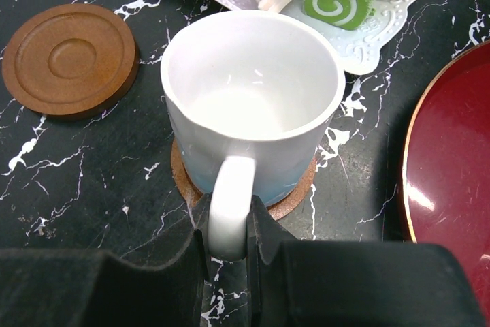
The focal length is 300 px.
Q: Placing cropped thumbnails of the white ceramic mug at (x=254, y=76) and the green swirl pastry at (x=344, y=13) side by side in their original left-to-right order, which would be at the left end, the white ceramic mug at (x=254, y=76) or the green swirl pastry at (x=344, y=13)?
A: The white ceramic mug
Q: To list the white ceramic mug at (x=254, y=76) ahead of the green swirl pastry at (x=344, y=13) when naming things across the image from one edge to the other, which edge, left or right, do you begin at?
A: Left
